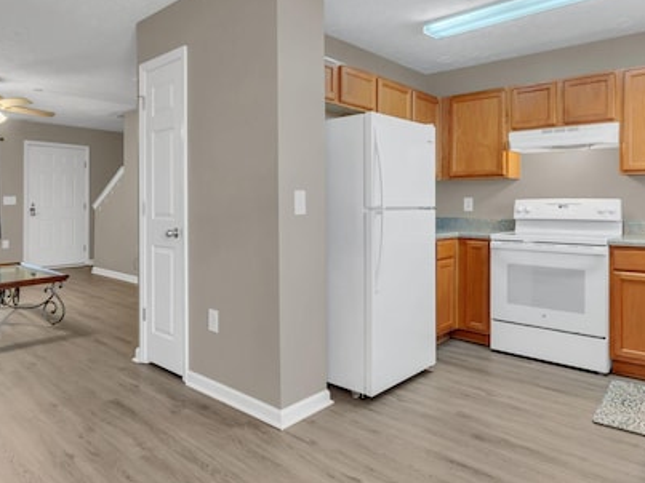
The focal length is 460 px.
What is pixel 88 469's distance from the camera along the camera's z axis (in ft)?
6.87

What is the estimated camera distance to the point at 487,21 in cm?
321

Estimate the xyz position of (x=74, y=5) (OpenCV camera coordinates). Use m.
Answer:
(-1.70, -1.62, 2.96)

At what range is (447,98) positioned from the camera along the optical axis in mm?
4451

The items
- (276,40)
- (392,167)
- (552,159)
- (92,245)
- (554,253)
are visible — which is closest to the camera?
(276,40)

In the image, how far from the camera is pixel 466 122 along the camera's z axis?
4.32m

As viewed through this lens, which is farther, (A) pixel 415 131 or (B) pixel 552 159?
(B) pixel 552 159

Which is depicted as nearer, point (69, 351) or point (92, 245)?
point (69, 351)

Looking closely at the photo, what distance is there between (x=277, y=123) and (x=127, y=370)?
208 centimetres

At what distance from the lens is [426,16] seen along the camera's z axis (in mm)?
3230

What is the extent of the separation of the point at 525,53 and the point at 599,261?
75.5 inches

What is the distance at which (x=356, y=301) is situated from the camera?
289cm

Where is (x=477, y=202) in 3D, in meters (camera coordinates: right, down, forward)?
(1.48, -0.39, 4.55)

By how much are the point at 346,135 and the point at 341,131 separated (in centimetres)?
4

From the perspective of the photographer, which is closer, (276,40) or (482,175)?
(276,40)

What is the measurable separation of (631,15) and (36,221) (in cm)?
800

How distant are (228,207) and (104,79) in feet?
10.4

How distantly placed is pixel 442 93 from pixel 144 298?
3361 millimetres

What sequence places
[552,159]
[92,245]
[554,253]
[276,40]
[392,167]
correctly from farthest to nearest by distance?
1. [92,245]
2. [552,159]
3. [554,253]
4. [392,167]
5. [276,40]

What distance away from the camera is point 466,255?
4.01m

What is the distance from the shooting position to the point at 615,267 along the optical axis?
10.9 ft

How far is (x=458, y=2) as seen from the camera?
9.91 feet

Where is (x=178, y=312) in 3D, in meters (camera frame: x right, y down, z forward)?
(-0.96, 0.46, 3.08)
